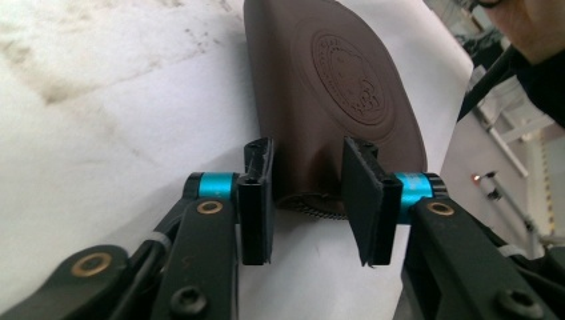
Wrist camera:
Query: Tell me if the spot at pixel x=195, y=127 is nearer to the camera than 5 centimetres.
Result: No
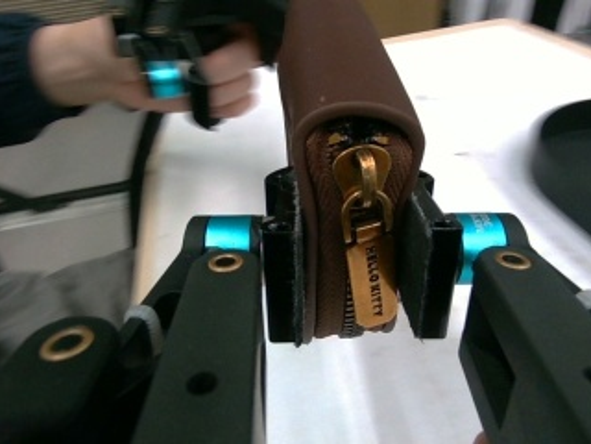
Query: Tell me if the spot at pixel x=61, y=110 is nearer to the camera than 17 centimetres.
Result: No
